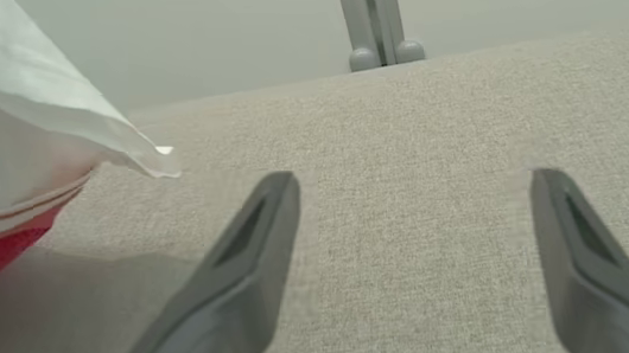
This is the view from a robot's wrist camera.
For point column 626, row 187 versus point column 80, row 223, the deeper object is point column 80, row 223.
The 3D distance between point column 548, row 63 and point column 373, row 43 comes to 0.45 m.
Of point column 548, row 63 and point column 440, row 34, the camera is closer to point column 548, row 63.
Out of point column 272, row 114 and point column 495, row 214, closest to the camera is point column 495, row 214.
